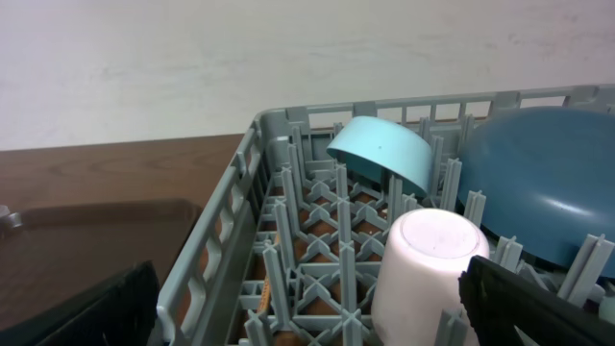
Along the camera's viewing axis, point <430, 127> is 42.8 centimeters out.
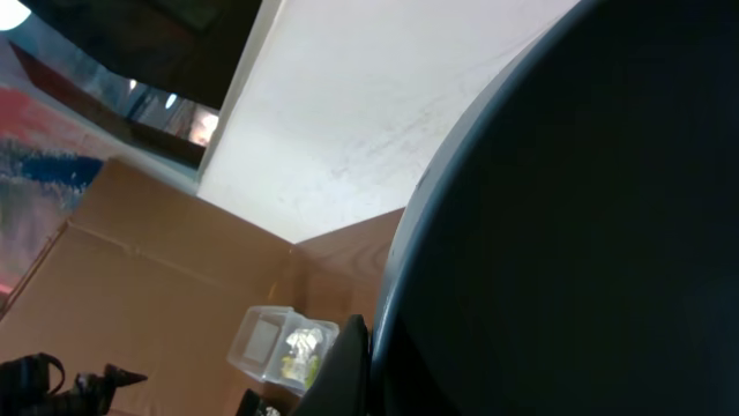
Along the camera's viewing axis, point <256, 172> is 84.6 centimeters out.
